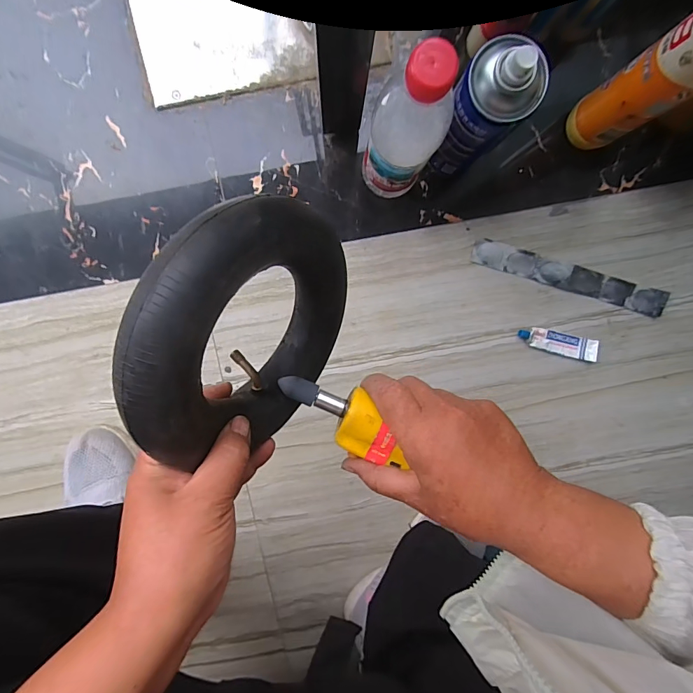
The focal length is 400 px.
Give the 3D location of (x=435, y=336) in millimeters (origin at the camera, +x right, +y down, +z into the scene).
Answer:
(114, -13, 512)

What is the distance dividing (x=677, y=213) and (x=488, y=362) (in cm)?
29.0

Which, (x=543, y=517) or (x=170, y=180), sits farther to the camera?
(x=170, y=180)

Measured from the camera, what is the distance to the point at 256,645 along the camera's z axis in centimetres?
56.4

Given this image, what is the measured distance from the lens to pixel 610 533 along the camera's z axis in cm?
23.1

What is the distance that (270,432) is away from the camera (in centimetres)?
29.8

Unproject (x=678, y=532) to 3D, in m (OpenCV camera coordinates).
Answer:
(0.195, 0.109, 0.235)

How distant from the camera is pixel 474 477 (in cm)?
24.2

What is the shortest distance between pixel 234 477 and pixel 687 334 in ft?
1.90

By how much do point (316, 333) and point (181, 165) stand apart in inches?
12.51

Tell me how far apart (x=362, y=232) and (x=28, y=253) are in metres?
0.41

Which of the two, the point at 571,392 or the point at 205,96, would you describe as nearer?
the point at 205,96

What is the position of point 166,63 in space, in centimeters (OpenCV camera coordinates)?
(-20.5, -32.2, 45.4)

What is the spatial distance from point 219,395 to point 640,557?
0.880 feet

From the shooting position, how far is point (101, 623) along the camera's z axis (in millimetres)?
201

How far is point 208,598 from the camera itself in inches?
8.63

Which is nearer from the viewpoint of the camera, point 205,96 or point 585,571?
point 585,571

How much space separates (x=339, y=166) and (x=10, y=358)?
46.9 centimetres

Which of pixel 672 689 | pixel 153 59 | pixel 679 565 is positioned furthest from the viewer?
pixel 153 59

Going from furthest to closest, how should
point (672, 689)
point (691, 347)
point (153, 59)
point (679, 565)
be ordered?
point (691, 347)
point (153, 59)
point (679, 565)
point (672, 689)

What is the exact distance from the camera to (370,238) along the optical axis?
1.611 feet

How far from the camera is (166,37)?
45.1 centimetres

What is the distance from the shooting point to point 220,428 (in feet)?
0.82
